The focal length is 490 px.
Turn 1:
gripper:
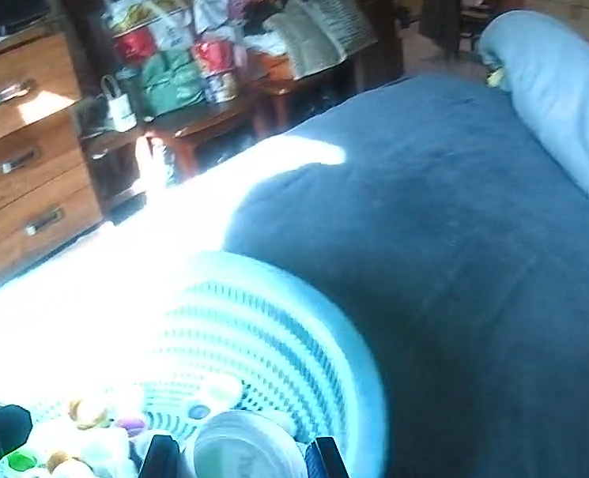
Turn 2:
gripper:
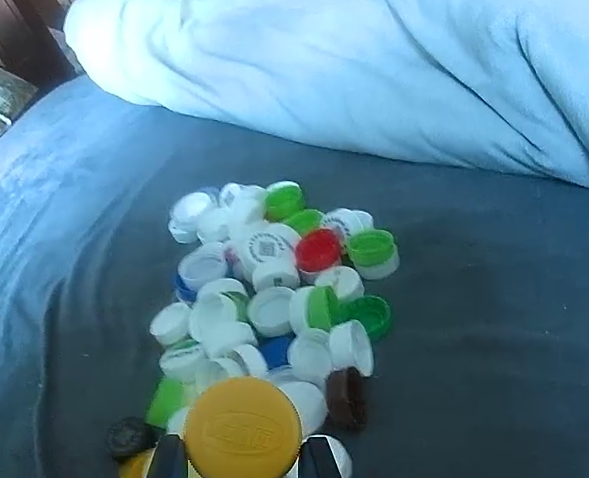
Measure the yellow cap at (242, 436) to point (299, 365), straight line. About 0.147 m apart.
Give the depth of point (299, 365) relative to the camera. It's about 0.253 m away.
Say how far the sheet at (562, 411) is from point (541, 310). 0.063 m
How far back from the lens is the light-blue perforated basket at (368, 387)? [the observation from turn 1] It's about 0.257 m away.
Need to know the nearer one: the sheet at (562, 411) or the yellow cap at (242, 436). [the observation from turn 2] That's the yellow cap.
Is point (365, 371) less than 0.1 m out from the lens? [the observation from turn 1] No.
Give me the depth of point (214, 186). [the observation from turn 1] The depth is 0.742 m.
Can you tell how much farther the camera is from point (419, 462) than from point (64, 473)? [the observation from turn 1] Just about 0.047 m.
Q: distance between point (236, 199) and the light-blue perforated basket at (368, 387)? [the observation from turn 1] Around 0.480 m, point to point.
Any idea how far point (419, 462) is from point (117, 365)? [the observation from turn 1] Straight line: 0.263 m.
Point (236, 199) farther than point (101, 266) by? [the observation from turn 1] Point (236, 199) sits 0.320 m further back.
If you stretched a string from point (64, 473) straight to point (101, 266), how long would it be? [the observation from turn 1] It's about 0.169 m.
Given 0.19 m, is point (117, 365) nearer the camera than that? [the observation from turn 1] No.
